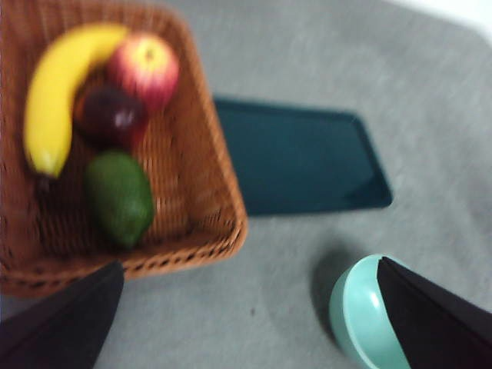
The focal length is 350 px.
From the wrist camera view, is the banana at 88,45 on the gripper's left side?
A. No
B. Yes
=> B
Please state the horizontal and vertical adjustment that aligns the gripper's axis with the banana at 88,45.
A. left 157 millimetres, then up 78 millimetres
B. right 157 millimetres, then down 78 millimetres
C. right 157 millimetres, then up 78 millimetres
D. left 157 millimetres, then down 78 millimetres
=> A
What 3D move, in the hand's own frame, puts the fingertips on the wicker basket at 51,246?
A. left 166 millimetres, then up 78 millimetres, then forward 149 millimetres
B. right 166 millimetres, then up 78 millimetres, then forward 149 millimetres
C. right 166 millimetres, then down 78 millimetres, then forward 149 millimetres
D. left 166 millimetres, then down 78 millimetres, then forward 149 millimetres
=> D
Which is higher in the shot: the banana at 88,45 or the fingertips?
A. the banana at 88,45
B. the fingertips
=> A
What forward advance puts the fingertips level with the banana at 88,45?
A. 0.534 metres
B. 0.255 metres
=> B
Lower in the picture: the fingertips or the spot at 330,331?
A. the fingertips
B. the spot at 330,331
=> B
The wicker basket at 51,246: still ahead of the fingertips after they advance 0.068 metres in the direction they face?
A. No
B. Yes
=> B
